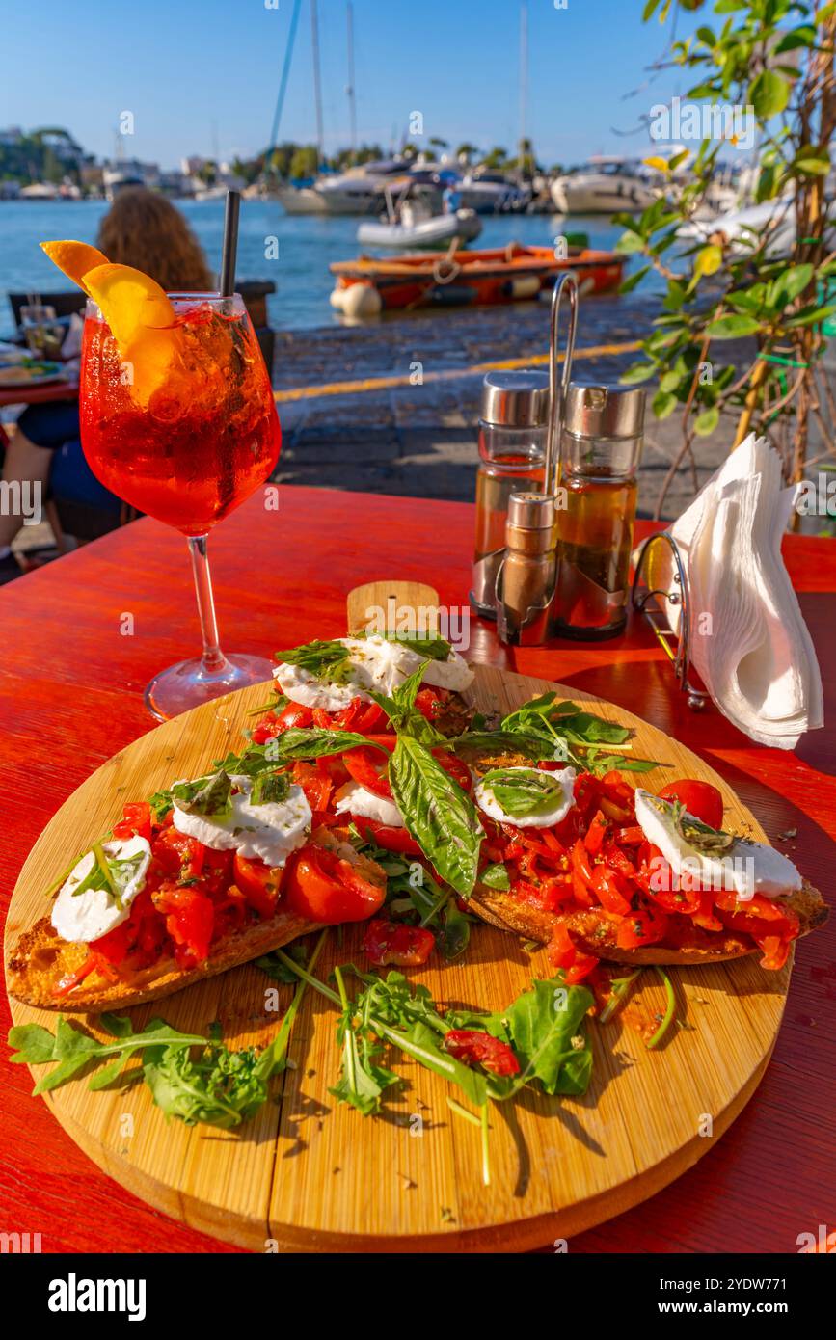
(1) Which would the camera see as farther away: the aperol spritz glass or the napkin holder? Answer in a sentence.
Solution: I think the napkin holder.
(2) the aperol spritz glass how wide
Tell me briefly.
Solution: Maybe 9.3cm.
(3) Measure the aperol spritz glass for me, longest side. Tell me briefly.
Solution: 19.7cm end to end.
